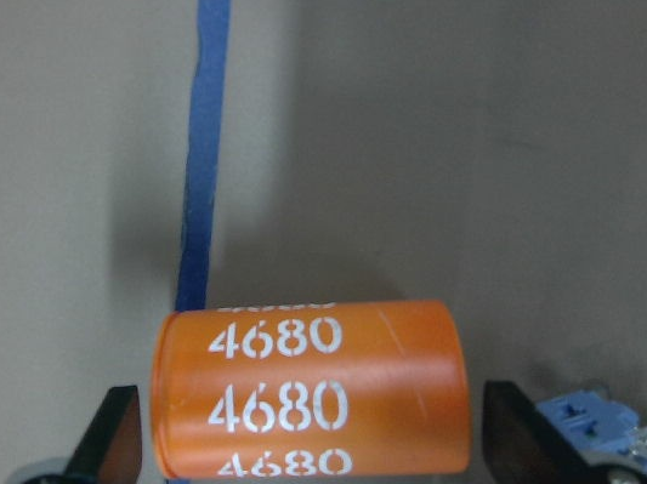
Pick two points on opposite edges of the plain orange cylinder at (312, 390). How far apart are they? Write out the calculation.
Real span ≈ 7.9 cm
Endpoints: (151, 396), (466, 385)
Span in pixels = √((466 − 151)² + (396 − 385)²) = 315 px
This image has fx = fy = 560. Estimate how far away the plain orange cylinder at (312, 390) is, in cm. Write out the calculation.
Distance = focal length × real span ÷ span in pixels = 560 × 7.9 ÷ 315 = 14.0 cm
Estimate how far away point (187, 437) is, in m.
0.141
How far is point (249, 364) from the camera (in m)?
0.144
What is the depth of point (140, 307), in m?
0.189
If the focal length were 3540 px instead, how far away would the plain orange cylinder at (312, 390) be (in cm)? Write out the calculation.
Distance = focal length × real span ÷ span in pixels = 3540 × 7.9 ÷ 315 = 88.8 cm
